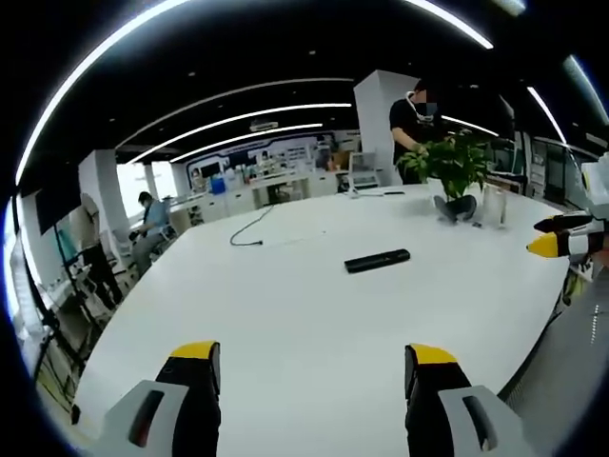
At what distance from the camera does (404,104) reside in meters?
1.166

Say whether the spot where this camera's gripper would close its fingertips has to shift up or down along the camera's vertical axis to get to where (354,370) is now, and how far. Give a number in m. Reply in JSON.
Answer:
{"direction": "down", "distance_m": 0.106}

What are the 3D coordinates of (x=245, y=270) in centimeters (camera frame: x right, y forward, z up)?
(-17.8, 48.8, -6.8)

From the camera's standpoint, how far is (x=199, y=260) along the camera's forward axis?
59.0 cm

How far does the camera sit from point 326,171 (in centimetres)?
287.2

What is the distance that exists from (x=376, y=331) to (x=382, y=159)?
3208mm

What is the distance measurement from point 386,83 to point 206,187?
13.864ft

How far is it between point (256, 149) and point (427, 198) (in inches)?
208.36

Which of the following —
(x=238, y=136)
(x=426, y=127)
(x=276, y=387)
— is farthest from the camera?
(x=238, y=136)

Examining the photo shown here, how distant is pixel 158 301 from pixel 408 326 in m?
0.560

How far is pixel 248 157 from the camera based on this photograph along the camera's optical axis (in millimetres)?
4988

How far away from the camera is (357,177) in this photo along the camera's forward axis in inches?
107.31

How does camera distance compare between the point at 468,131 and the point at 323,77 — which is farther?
the point at 323,77

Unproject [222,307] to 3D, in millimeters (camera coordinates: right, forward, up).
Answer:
(-186, 360, -126)

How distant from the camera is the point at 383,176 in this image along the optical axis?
298.2cm

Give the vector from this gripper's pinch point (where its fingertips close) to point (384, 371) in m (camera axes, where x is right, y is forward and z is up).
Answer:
(0.088, 0.075, -0.105)

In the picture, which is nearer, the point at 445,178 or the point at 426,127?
the point at 445,178

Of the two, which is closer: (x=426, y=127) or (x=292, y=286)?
(x=292, y=286)

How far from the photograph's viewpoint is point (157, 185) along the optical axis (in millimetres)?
4065

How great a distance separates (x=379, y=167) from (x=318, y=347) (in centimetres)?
322.5

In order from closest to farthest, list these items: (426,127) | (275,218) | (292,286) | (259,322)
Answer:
(259,322) → (292,286) → (275,218) → (426,127)

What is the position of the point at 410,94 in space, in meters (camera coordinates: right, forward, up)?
(0.752, 1.124, 1.174)

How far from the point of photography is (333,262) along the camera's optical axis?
465 millimetres

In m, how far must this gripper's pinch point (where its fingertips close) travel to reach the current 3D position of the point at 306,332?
0.180

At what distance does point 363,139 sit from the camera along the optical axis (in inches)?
132.40

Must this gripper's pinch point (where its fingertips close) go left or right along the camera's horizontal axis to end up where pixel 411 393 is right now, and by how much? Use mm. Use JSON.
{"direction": "right", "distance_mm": 47}

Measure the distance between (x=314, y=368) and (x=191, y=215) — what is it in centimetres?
378.4
